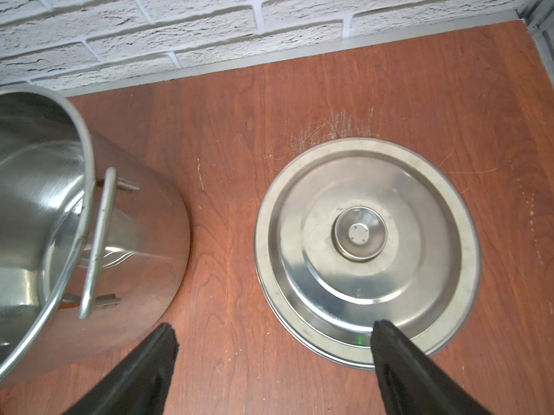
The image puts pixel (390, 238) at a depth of 25.7 centimetres.
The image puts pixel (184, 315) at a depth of 30.1 centimetres.
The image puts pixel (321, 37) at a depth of 39.1 centimetres.
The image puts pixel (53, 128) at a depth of 25.7 centimetres.
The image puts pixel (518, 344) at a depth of 23.5 centimetres.
